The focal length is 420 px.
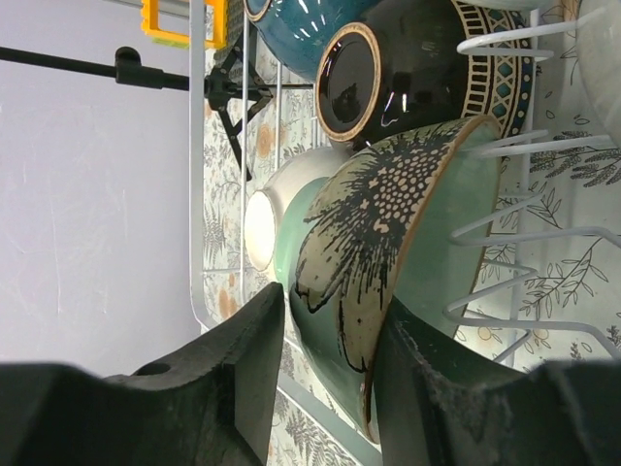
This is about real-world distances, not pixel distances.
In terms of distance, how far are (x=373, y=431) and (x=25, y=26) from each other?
72.5cm

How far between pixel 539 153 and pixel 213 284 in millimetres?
550

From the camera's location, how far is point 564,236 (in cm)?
19.2

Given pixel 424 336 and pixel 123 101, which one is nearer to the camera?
pixel 424 336

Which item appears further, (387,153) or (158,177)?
(158,177)

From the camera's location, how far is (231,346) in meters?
0.087

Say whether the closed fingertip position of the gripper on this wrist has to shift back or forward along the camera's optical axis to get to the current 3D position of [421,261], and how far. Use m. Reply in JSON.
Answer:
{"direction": "forward", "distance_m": 0.023}

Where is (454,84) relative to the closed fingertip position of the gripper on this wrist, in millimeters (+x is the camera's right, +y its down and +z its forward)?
(52, -79, 16)

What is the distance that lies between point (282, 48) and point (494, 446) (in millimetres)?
259

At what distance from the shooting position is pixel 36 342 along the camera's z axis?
66.8cm

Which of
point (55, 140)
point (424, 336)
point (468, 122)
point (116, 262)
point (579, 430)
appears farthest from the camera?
point (116, 262)

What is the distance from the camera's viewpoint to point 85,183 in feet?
2.194

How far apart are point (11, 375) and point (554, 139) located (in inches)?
8.70

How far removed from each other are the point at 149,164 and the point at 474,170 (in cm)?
64.7

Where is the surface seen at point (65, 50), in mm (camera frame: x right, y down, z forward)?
(-359, -267, 628)

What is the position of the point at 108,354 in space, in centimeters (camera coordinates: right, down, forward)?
(-34.5, 20.8, 72.4)

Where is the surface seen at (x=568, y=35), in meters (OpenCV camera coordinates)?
(0.119, -0.091, 0.188)

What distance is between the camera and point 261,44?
0.486 metres

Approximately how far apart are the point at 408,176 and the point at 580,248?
11.7 cm

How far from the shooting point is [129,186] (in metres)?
0.701

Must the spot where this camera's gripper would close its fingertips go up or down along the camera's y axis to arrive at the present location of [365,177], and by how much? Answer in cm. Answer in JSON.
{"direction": "up", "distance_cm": 3.8}

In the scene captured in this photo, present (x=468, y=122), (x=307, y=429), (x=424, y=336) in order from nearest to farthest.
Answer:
(x=424, y=336) → (x=468, y=122) → (x=307, y=429)

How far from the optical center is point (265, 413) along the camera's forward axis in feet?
0.342

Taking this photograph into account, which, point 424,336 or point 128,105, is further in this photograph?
point 128,105

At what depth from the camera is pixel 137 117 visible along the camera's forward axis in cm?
69.0

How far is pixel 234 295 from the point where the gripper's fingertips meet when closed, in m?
0.455

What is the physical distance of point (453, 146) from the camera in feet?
0.398
